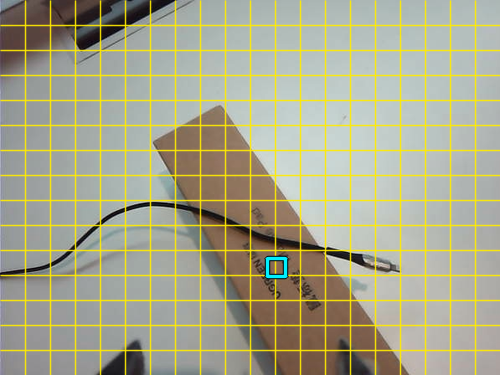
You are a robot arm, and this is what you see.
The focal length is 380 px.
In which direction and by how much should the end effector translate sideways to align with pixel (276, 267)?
For pixel (276, 267): 0.8 centimetres to the right.
